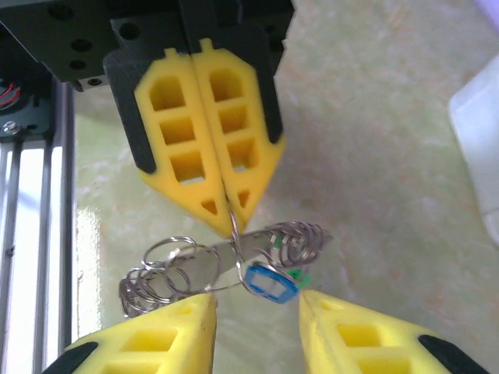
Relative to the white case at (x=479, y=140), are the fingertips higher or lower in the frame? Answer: Lower
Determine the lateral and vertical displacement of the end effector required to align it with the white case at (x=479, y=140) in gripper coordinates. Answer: 11.4in to the right, then 1.3in down
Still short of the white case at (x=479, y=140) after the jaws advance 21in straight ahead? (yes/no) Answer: No
